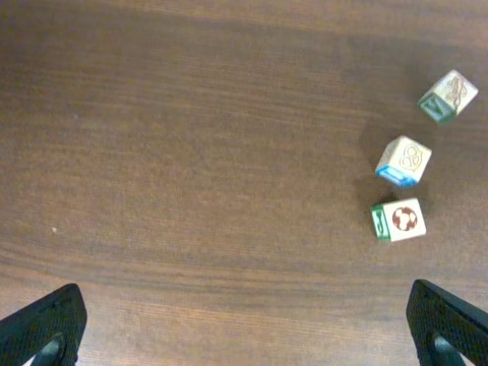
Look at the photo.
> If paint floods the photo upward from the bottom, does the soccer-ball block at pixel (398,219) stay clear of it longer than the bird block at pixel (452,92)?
No
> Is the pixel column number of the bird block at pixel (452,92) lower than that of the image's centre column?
No
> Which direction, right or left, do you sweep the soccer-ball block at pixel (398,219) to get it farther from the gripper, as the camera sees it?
Right
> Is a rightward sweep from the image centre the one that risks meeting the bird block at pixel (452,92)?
Yes
